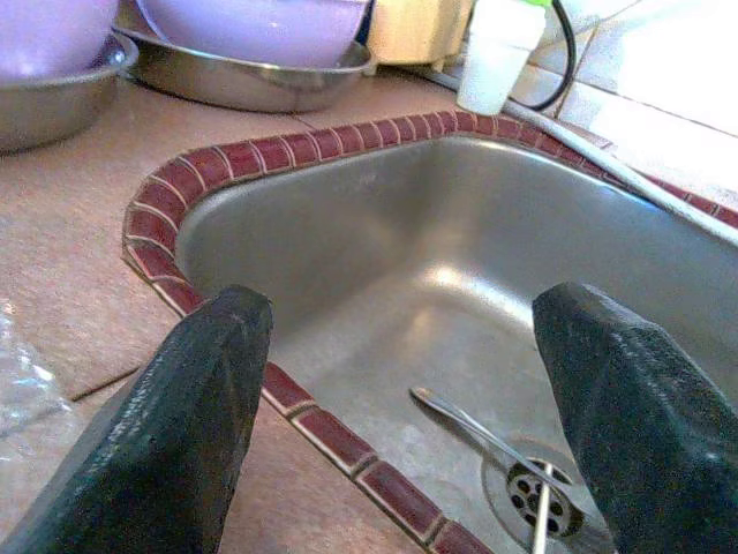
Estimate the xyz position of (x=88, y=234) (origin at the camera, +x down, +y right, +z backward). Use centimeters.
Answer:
(-1.1, -8.6, -14.1)

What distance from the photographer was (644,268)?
0.344 m

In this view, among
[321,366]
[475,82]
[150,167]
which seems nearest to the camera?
[150,167]

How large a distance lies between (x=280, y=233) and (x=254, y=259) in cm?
2.1

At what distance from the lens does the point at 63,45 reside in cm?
16.6

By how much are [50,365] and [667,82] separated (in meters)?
0.455

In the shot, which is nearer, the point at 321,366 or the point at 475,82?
the point at 321,366

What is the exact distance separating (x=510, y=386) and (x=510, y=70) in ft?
0.804

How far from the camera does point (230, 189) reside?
0.692 ft

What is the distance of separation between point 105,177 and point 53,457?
116 mm

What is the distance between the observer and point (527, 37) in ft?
1.118

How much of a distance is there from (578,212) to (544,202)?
2.7 cm

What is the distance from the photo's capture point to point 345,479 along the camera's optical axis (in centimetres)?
9.7

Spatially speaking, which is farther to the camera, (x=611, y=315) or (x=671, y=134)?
(x=671, y=134)

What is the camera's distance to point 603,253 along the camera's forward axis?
358 millimetres

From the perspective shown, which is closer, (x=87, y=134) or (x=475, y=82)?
(x=87, y=134)

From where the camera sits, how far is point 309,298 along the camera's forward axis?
12.04 inches

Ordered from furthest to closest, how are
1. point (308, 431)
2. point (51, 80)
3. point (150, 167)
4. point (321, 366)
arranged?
point (321, 366)
point (150, 167)
point (51, 80)
point (308, 431)

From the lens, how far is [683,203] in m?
0.321

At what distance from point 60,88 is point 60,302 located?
8.2 cm

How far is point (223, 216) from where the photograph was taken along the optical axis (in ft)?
0.680

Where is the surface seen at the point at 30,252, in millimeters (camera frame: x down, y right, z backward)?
(-5, -94, -128)

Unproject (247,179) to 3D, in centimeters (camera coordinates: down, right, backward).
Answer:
(-4.4, -5.8, -22.0)
